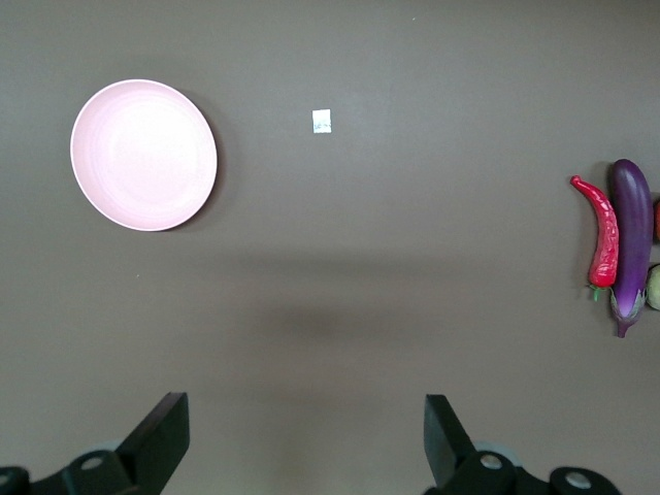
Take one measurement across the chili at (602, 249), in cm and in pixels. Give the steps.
Real span ≈ 14.0 cm
Endpoints: (590, 184), (609, 285)
Span in pixels = sqrt((609 - 590)^2 + (285 - 184)^2) = 103 px
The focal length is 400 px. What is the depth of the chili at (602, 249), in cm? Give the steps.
Distance from the camera = focal length * real span / span in pixels = 400 * 14.0 / 103 = 54.4 cm
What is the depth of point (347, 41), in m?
0.525
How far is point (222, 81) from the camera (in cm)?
53.9
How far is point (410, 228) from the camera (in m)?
0.567
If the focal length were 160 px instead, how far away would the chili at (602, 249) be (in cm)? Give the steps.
Distance from the camera = focal length * real span / span in pixels = 160 * 14.0 / 103 = 21.7 cm
